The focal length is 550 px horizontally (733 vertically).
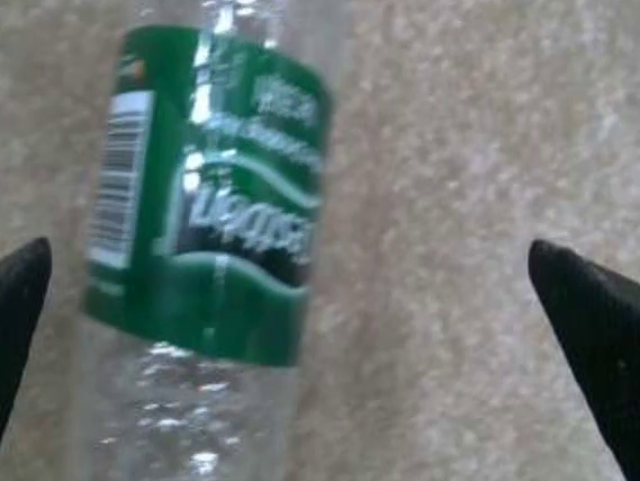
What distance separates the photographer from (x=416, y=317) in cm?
20.9

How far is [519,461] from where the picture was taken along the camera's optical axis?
0.780 ft

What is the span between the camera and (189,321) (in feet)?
0.385

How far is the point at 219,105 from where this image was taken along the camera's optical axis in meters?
0.117

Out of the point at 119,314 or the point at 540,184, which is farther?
the point at 540,184

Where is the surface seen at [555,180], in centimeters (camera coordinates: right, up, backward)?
(10.1, 2.0, -25.6)

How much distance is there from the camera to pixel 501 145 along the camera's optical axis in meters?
0.237

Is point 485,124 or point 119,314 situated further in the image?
point 485,124

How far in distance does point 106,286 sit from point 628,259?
0.856ft

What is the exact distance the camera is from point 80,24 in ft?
0.486

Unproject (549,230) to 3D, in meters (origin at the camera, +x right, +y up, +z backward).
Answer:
(0.097, 0.003, -0.252)

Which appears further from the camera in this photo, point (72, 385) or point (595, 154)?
point (595, 154)

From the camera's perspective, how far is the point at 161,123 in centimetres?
11.6

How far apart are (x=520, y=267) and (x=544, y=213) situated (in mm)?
24

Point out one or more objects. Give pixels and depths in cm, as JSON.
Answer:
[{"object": "green label", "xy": [209, 224], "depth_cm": 11.7}]

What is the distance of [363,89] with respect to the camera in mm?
199

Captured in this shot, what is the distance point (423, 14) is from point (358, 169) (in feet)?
0.183

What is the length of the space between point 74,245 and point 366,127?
0.104 metres
